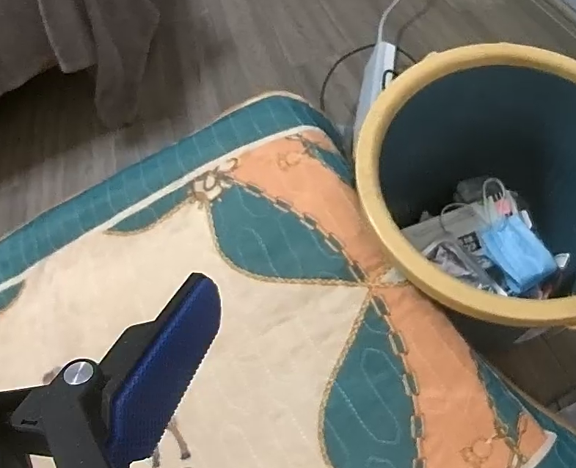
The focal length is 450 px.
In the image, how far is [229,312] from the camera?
13.01 inches

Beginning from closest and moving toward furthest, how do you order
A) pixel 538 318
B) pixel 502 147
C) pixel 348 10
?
pixel 538 318 < pixel 502 147 < pixel 348 10

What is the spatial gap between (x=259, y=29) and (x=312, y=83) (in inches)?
8.58

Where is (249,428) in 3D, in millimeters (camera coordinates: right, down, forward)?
(-32, 132, 288)

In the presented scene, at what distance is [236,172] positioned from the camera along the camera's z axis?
0.378m

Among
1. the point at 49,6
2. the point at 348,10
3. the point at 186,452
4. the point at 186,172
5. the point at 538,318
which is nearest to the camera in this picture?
the point at 538,318

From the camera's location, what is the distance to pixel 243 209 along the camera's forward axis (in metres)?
0.364

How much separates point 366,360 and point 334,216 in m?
0.111

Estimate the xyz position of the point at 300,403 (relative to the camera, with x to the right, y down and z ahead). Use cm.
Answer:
(0.3, 11.2, 28.6)

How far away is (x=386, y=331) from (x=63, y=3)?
0.673 meters

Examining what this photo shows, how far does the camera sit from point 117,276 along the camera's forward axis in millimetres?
366

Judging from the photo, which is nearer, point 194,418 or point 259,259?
point 194,418

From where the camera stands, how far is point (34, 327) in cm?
36.2

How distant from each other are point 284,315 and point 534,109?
304mm

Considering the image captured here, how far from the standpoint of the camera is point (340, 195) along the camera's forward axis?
34.9cm

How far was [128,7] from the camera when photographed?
2.482 ft

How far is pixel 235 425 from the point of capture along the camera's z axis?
0.292 m

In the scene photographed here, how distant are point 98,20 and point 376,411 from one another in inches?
28.11

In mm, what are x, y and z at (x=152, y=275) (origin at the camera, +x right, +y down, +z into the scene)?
(-111, 36, 359)

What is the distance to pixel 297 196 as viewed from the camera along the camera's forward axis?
35.9 centimetres

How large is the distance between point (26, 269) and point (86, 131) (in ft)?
1.676

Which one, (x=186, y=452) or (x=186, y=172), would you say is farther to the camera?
(x=186, y=172)
